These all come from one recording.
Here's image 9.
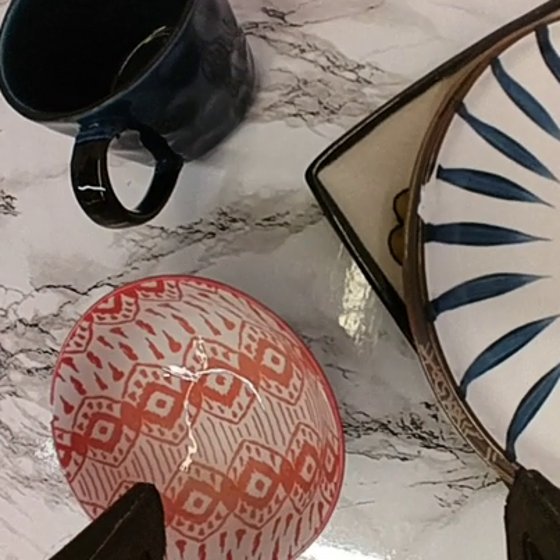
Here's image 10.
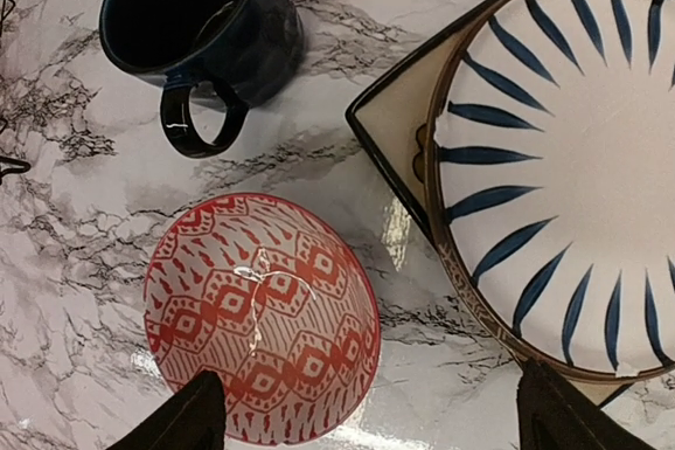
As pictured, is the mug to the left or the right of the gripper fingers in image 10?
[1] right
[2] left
[2]
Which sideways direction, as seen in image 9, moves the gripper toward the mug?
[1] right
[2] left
[2]
